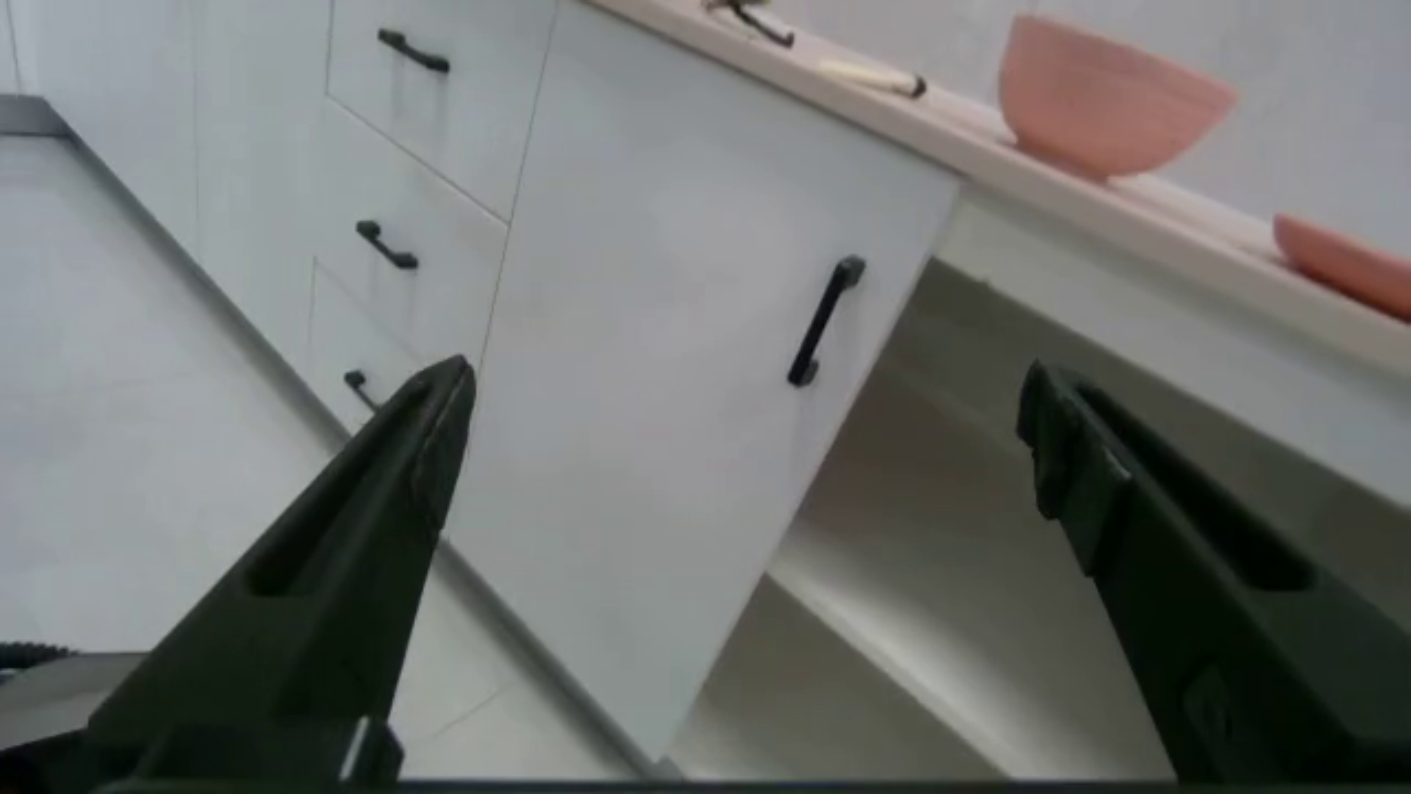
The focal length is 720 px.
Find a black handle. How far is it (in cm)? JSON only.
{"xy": [389, 36], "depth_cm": 74.6}
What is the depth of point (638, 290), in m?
0.61
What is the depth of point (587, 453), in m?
0.70
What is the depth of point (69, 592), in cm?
83.6
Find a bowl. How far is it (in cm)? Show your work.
Pixel: (1110, 109)
Endpoints: (1002, 75), (1193, 141)
Size in pixels = √((1193 - 1002)² + (141 - 75)²) = 202 px
Actual size ≈ 12.0 cm
Depth = focal length · actual size / size in pixels = 720 · 12.0 / 202 = 42.8 cm
